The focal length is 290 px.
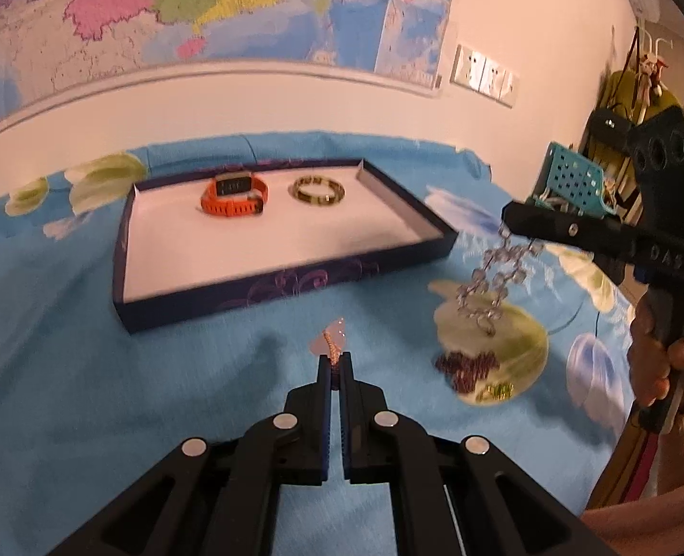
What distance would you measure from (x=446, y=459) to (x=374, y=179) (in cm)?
35.5

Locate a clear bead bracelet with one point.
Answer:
[497,285]

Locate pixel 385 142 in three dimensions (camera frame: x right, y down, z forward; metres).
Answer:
(0.078, -0.236, 0.471)

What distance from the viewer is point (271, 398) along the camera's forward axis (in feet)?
0.503

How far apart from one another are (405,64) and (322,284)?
42.5cm

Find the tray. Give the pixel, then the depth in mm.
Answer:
[282,278], 196 mm

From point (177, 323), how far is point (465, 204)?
1.360 ft

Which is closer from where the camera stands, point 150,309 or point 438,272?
point 150,309

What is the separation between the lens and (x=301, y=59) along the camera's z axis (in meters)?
0.328

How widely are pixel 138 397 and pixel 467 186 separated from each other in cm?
55.5

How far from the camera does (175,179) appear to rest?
0.274 m

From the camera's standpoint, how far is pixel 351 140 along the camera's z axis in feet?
1.442

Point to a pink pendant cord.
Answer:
(331, 345)

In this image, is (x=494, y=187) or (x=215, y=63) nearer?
(x=215, y=63)

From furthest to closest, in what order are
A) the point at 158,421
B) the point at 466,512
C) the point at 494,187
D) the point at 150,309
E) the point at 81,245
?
the point at 494,187, the point at 81,245, the point at 150,309, the point at 158,421, the point at 466,512

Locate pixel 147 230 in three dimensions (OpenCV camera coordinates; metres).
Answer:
(-0.187, -0.048, 0.237)

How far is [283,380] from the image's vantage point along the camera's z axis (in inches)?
6.44

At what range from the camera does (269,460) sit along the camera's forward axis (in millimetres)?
59

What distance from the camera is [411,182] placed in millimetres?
432

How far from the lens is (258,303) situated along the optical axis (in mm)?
202
